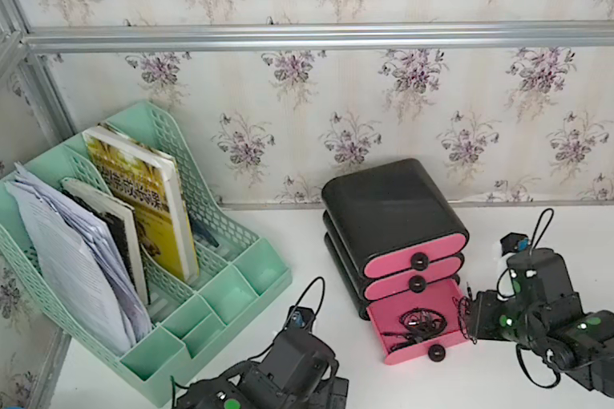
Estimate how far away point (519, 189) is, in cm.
126.2
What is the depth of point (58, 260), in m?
0.93
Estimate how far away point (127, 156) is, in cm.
92.8
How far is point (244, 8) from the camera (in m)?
0.95
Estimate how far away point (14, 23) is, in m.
0.92
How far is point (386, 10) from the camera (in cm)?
96.2
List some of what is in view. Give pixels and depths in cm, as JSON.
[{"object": "pink top drawer", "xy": [386, 265], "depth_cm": 93.0}, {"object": "green desk organizer", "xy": [129, 241], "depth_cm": 95.4}, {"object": "yellow book", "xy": [151, 180], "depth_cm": 92.2}, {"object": "black drawer cabinet", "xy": [371, 210], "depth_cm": 99.7}, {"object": "black white notebook", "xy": [119, 218], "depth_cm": 92.1}, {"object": "white paper stack", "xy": [92, 281], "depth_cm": 86.2}]
